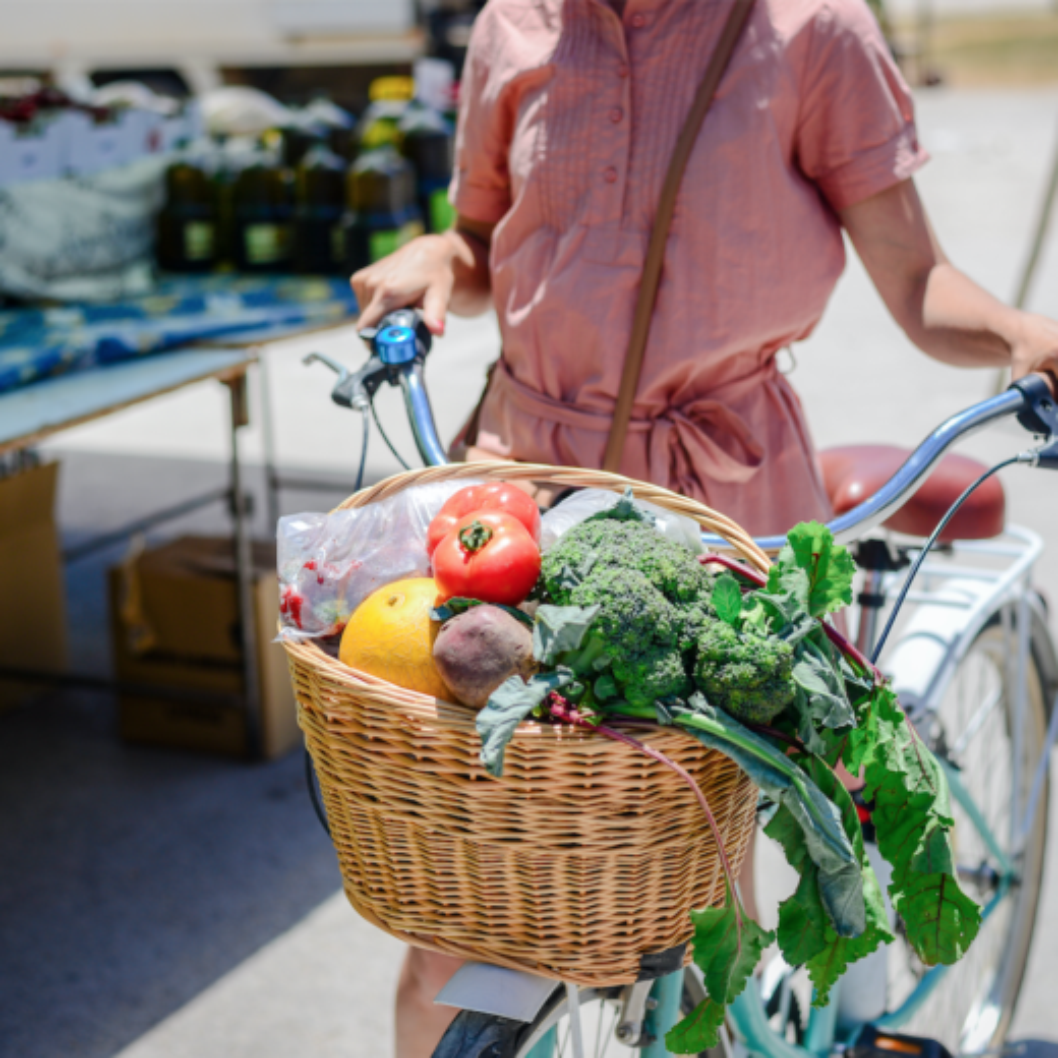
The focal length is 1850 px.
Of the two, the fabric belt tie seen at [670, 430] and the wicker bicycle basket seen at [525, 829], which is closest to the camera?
wicker bicycle basket

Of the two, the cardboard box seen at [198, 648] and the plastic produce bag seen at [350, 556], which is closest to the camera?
plastic produce bag

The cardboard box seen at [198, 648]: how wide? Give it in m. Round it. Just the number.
0.3

